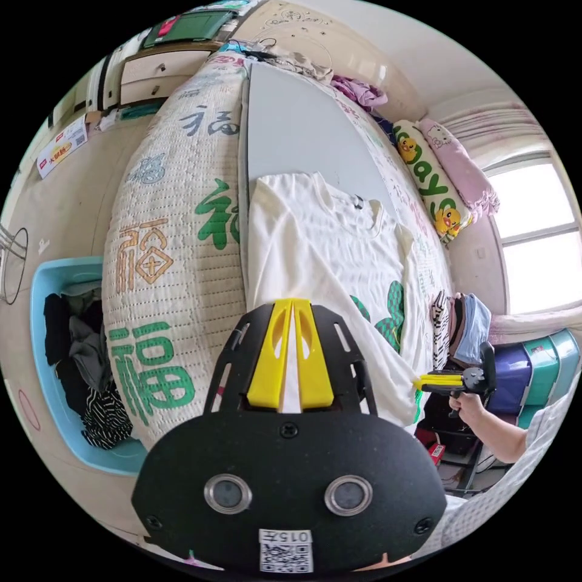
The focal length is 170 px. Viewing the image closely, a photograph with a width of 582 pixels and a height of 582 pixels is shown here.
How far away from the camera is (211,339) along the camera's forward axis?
0.521 feet

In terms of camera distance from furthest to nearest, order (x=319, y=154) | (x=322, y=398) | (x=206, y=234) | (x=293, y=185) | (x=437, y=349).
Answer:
(x=437, y=349) > (x=319, y=154) > (x=293, y=185) > (x=206, y=234) > (x=322, y=398)

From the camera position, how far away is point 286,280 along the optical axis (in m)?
0.188

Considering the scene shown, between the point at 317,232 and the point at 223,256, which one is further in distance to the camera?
the point at 317,232

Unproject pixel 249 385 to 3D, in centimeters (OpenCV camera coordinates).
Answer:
(-1.9, 3.8, 6.6)

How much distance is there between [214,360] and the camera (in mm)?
157

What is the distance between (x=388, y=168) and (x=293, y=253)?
0.763 m

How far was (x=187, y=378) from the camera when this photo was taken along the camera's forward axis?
13.9 cm

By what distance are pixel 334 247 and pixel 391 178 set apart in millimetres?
614

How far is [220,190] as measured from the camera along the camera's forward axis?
181 millimetres

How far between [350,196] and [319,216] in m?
0.123

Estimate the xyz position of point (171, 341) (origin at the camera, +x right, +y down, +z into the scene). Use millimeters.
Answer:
(-118, 43, 138)

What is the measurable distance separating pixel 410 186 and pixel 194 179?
3.642 feet

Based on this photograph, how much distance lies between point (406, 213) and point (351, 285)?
0.541m

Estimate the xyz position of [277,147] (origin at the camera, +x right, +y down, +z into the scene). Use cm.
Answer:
(-2.4, -24.8, 21.6)

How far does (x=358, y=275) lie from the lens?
260 millimetres

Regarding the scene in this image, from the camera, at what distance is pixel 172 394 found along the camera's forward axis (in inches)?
5.01

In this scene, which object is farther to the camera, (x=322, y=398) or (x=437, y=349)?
(x=437, y=349)

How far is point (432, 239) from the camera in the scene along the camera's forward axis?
741mm

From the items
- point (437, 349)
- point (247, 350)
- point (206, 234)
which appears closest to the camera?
point (247, 350)

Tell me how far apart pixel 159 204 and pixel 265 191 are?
132mm

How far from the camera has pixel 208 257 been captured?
0.168m

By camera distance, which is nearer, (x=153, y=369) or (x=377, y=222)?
(x=153, y=369)
